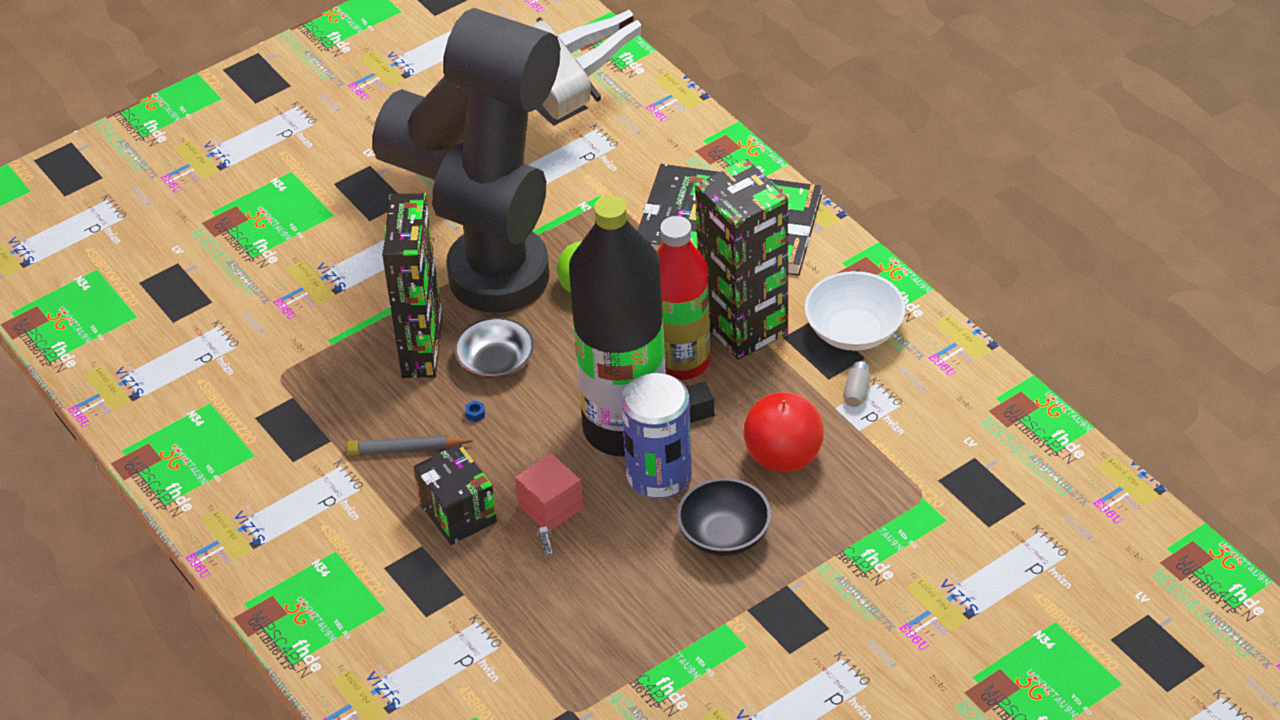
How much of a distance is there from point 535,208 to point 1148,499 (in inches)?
27.54

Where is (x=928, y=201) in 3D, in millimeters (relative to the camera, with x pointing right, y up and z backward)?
(428, 235, -3879)

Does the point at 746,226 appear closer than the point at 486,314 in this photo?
Yes

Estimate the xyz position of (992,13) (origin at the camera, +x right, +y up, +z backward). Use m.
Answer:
(0.562, 0.552, -4.163)

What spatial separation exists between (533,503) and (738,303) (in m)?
0.30

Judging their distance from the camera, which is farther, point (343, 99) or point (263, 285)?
point (343, 99)

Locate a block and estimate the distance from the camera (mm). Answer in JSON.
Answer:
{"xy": [700, 402], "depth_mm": 2665}

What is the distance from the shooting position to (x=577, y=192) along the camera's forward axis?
2.92m

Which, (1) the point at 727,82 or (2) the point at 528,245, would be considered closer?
(2) the point at 528,245

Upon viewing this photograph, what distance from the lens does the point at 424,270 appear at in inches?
104.37

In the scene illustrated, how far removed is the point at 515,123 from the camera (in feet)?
8.76

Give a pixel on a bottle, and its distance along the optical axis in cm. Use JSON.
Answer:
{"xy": [614, 319], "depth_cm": 250.6}

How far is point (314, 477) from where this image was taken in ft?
8.71

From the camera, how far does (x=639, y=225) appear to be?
9.369 ft

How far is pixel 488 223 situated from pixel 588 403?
230mm

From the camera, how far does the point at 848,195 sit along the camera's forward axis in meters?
3.90

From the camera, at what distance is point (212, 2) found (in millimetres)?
4260

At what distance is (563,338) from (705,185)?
0.834 ft

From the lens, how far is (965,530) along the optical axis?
2573 mm
